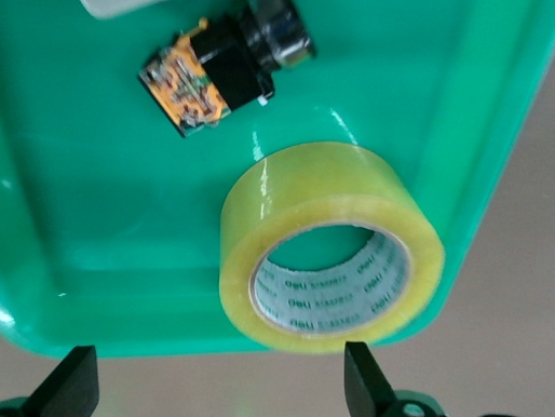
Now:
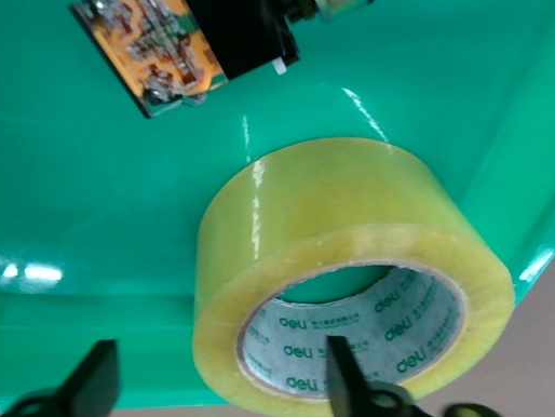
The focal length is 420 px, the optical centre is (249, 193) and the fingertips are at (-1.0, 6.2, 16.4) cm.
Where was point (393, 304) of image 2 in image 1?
[370, 265]
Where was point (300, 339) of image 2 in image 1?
[301, 295]
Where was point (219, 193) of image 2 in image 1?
[234, 187]
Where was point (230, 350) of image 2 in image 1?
[245, 294]
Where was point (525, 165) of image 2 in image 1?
[451, 154]
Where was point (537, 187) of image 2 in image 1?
[461, 169]
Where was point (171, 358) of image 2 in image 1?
[207, 316]
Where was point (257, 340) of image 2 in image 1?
[267, 293]
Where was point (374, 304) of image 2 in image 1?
[357, 267]
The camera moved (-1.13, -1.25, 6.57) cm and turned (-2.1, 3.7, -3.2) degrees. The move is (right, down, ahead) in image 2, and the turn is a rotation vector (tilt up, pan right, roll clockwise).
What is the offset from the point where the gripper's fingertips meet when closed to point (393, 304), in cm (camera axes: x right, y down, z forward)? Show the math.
Same point in image 1: (370, 265)
Lens distortion: small
With the camera's turn undone = (370, 265) rotated by (2.1, -3.7, 3.2) degrees = (337, 254)
Disparity in x = 337 - 393 = -56 px
Pixels from centre = 337 - 249 = 88 px
Depth = (focal length * move right - pixels from centre * move ahead) / disparity = (420 * (-1.13) - 88 * 6.57) / (-56) = (-474.6 - 578.16) / (-56) = -1052.76 / (-56) = 18.8 cm
Right of the camera = (x - centre x) * depth / focal length = (393 - 249) * 18.8 / 420 = 6.4 cm
Down from the camera = (y - centre y) * depth / focal length = (304 - 193) * 18.8 / 420 = 5.0 cm
From the fingertips = (right, down, depth) - fingertips = (6.4, 5.0, 18.8) - (-1.0, 6.2, 16.4) = (7.4, -1.2, 2.4) cm
Between the fingers? no
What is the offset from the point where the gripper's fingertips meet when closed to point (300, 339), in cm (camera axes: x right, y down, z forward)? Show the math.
Same point in image 1: (301, 295)
Lens distortion: small
With the camera's turn undone = (301, 295) rotated by (2.1, -3.7, 3.2) degrees = (268, 280)
Disparity in y = 280 - 339 = -59 px
Pixels from centre = 280 - 193 = 87 px
Depth = (focal length * move down - pixels from centre * move ahead) / disparity = (420 * (-1.25) - 87 * 6.57) / (-59) = (-525 - 571.59) / (-59) = -1096.59 / (-59) = 18.6 cm
Right of the camera = (x - centre x) * depth / focal length = (300 - 249) * 18.6 / 420 = 2.3 cm
Down from the camera = (y - centre y) * depth / focal length = (339 - 193) * 18.6 / 420 = 6.5 cm
From the fingertips = (right, down, depth) - fingertips = (2.3, 6.5, 18.6) - (-1.0, 6.2, 16.4) = (3.3, 0.3, 2.2) cm
Between the fingers? no
